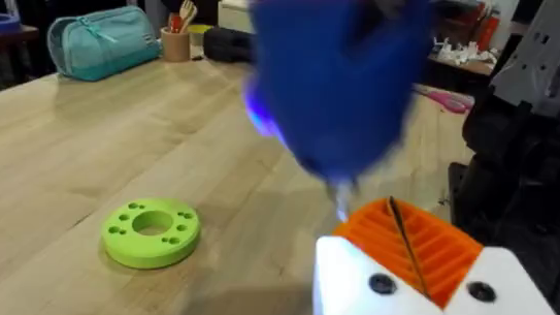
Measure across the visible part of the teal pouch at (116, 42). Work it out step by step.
Actual size ≈ 21.0 cm
Edge pixels: (50, 54), (154, 36)
Size in the image = sqrt((154 - 50)^2 + (54 - 36)^2) = 106 px
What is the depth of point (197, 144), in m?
0.551
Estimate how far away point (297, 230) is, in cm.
42.5
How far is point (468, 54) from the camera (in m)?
1.897
